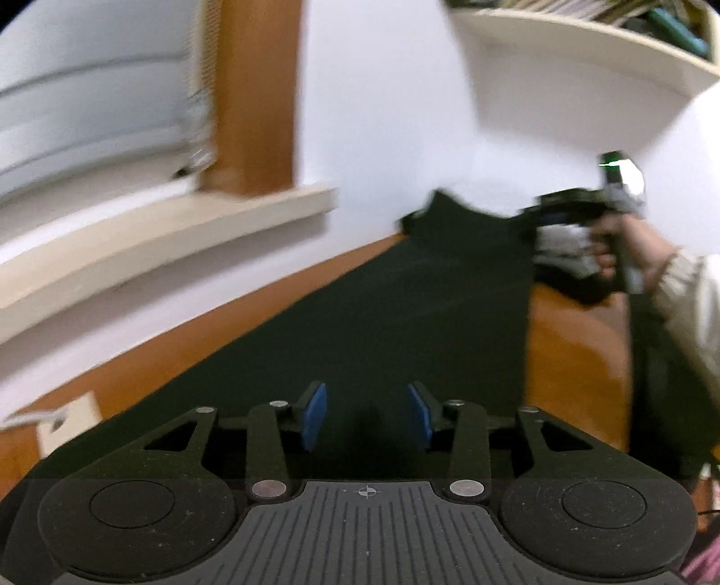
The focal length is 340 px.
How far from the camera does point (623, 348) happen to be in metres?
0.329

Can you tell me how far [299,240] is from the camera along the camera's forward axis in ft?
1.366

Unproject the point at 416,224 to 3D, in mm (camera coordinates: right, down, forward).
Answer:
(84, -136, 556)

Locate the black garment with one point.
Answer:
(382, 315)

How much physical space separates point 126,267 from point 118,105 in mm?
177

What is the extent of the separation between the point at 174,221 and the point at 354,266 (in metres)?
0.252

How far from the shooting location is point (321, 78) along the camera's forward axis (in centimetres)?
34.4

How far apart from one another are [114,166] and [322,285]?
287 millimetres

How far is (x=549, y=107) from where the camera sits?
593mm

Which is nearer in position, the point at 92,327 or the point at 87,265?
the point at 87,265

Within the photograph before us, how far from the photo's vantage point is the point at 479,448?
0.070 m

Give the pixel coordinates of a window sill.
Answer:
(171, 229)

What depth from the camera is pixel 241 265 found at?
359 mm

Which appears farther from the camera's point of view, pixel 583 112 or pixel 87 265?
pixel 583 112

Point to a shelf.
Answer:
(585, 49)

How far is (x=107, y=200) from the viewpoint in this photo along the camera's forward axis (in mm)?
273

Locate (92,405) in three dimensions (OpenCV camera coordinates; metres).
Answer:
(-0.232, 0.085, 0.205)

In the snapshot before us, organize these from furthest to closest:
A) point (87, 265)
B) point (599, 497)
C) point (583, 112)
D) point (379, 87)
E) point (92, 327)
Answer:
point (583, 112) → point (379, 87) → point (92, 327) → point (87, 265) → point (599, 497)

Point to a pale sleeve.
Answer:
(688, 292)

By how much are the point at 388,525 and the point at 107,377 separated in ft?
1.011

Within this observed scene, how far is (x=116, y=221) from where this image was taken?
268 mm
